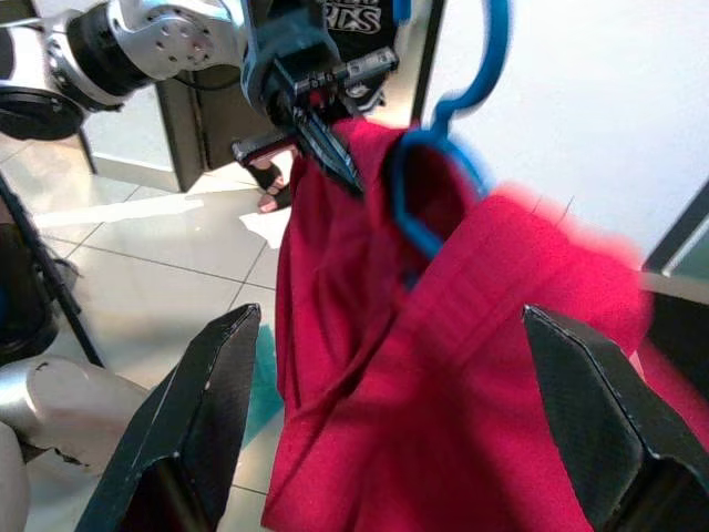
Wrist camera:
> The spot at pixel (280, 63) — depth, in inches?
10.4
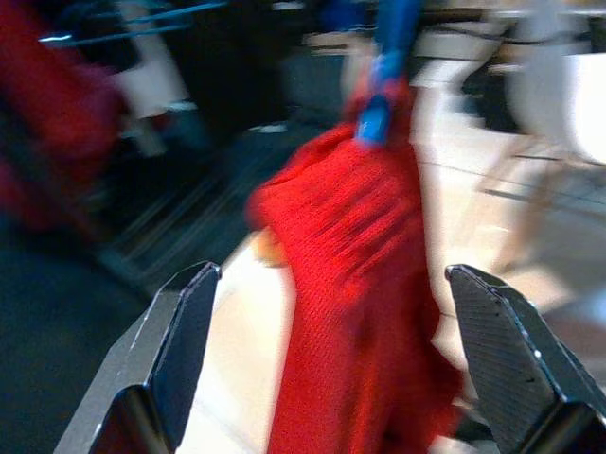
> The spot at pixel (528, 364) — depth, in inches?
2.8
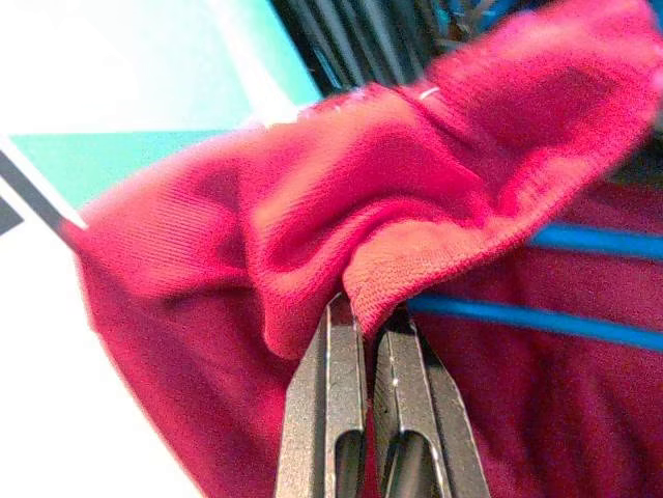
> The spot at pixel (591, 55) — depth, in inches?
2.9
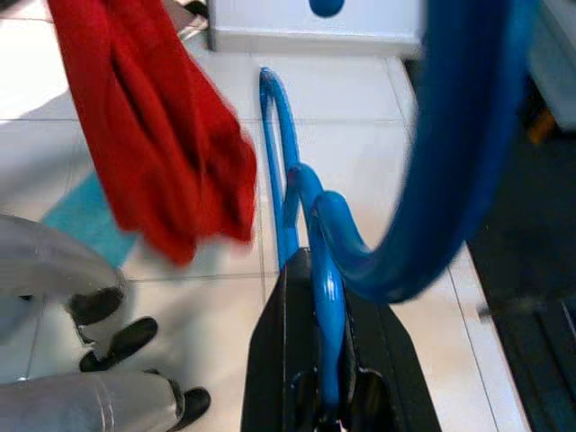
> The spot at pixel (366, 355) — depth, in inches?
2.6
